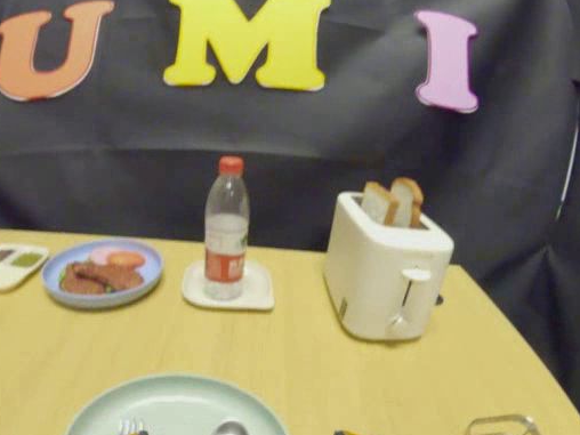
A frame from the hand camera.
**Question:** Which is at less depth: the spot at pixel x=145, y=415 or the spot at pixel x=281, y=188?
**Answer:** In this photo, of the spot at pixel x=145, y=415 and the spot at pixel x=281, y=188, the one closer to the camera is the spot at pixel x=145, y=415.

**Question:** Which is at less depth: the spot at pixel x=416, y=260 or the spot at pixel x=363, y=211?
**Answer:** In this photo, of the spot at pixel x=416, y=260 and the spot at pixel x=363, y=211, the one closer to the camera is the spot at pixel x=416, y=260.

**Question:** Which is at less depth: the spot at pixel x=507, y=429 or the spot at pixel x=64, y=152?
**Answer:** In this photo, of the spot at pixel x=507, y=429 and the spot at pixel x=64, y=152, the one closer to the camera is the spot at pixel x=507, y=429.

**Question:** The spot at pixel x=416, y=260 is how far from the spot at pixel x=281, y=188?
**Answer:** The direct distance between the spot at pixel x=281, y=188 and the spot at pixel x=416, y=260 works out to 44.8 centimetres.

